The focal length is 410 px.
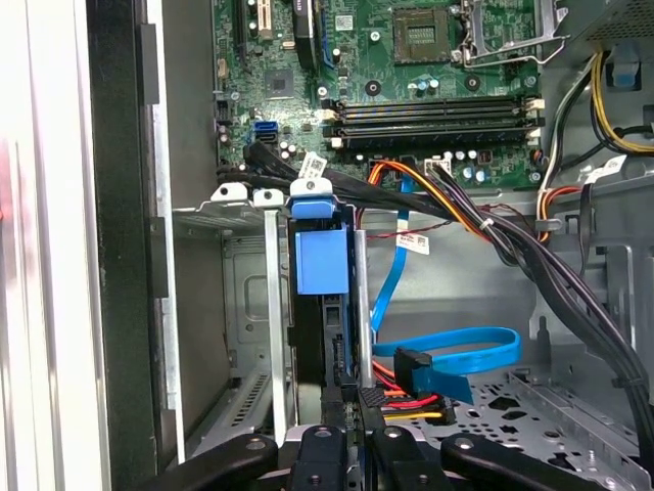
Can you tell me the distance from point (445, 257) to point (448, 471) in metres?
0.24

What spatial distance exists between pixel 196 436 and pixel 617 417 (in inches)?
9.57

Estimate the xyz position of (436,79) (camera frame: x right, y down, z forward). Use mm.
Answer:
(86, -130, 307)

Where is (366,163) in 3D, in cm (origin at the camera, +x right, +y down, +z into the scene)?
(3.1, -6.5, 30.3)

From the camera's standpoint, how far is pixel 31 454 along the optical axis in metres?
0.34

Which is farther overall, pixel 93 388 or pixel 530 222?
pixel 93 388

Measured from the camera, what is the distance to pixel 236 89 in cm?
31.1

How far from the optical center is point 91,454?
0.34 m

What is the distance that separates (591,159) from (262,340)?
0.29 metres

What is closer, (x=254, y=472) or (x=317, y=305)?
(x=254, y=472)

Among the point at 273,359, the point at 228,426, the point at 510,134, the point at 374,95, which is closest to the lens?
the point at 273,359

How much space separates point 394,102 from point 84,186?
0.853ft

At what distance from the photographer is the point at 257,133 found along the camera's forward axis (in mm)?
306

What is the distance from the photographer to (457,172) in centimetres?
30.5

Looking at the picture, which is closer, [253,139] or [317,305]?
[317,305]

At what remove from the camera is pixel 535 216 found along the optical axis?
12.23 inches

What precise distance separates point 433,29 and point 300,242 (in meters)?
0.23

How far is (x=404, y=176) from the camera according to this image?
277 millimetres

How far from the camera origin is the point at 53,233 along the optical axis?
13.14 inches

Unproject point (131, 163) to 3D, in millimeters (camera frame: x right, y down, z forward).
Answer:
(-74, -33, 154)

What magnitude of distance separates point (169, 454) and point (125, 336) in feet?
0.17

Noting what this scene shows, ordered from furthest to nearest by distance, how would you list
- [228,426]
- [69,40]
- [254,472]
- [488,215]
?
[69,40]
[488,215]
[228,426]
[254,472]

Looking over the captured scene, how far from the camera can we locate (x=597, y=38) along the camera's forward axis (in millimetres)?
273
